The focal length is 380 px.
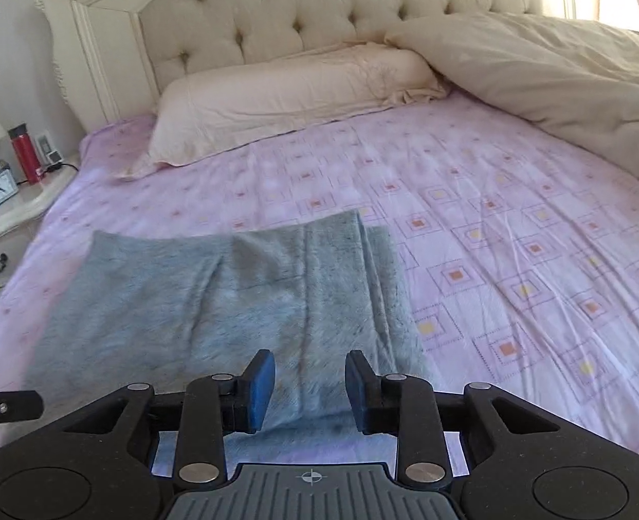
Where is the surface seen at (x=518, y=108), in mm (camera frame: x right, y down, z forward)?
(324, -248, 534)

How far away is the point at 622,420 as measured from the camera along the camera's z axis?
153 mm

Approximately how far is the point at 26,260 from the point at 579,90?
861 mm

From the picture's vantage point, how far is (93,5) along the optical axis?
711 millimetres

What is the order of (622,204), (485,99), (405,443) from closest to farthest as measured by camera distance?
1. (405,443)
2. (622,204)
3. (485,99)

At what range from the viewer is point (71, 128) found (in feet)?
3.043

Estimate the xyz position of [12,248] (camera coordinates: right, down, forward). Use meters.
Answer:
(-0.773, -0.038, 0.746)

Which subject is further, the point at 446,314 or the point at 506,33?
the point at 506,33

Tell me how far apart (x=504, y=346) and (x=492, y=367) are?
0.78 inches

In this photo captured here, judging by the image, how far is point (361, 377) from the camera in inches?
4.09

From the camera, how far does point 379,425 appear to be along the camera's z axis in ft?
0.290

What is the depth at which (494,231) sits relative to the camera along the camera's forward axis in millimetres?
317

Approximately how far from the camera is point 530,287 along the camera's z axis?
25.2 centimetres

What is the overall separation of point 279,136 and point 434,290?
18.20 inches

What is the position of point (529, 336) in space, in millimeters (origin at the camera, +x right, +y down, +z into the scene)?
(135, 48, 219)

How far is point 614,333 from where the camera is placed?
201 millimetres

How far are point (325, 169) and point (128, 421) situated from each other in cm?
43.4

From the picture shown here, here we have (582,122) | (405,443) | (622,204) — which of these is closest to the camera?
(405,443)

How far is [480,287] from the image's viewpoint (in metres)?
0.264

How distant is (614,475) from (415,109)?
694 millimetres

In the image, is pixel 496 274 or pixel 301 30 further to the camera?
pixel 301 30

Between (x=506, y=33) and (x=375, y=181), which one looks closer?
(x=375, y=181)

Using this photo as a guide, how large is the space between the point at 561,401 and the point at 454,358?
0.072m
